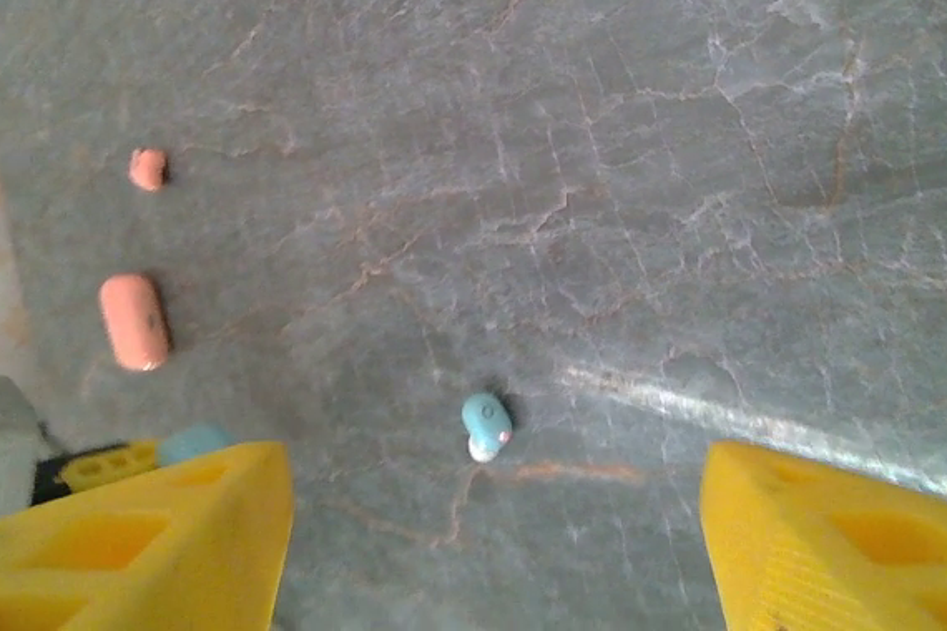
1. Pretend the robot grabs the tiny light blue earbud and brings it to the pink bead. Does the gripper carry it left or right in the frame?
Left.
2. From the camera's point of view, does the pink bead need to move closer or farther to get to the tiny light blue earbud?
Closer.
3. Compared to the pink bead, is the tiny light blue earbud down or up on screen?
Down.
